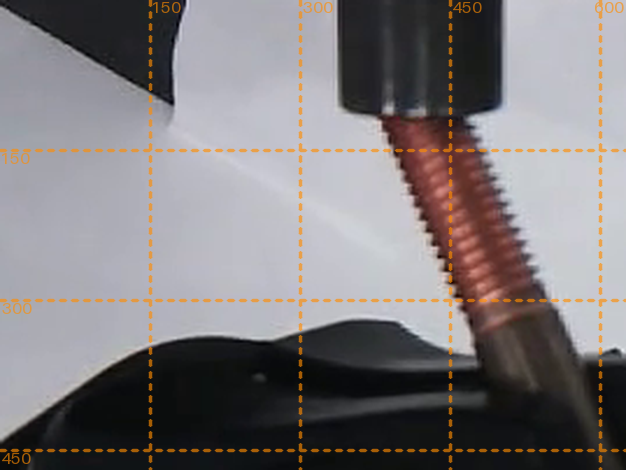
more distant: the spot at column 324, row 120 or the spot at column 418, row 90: The spot at column 324, row 120.
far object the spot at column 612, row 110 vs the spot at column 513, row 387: The spot at column 612, row 110.
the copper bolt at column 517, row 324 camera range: 119 millimeters.
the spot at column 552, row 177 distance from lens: 637 millimeters.
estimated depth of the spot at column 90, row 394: 150 millimeters.
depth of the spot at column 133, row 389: 148 millimeters.
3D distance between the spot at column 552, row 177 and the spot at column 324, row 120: 152 millimeters.
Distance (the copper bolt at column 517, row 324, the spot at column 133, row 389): 53 millimeters.
